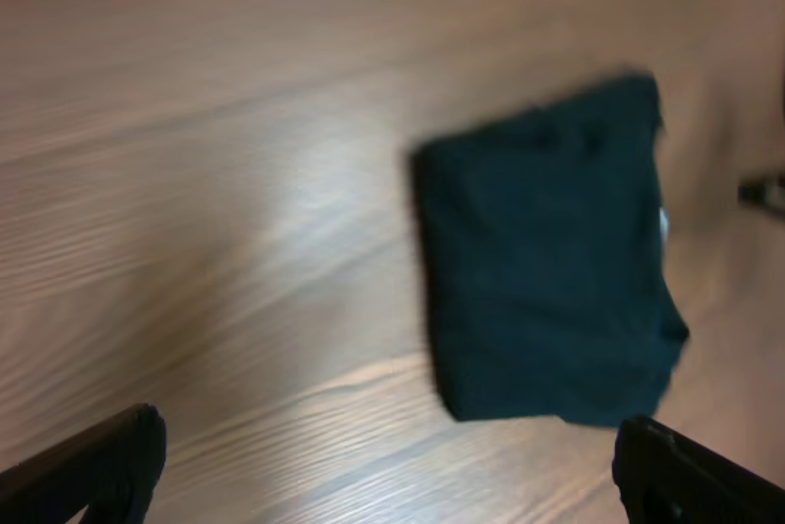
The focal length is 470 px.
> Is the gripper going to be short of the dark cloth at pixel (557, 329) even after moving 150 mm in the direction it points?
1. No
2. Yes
2
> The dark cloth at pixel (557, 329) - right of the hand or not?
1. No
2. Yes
2
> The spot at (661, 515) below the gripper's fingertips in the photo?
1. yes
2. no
1
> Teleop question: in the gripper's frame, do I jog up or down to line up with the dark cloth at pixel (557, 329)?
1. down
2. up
1
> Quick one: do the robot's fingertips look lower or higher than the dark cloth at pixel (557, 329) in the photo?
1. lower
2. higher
1
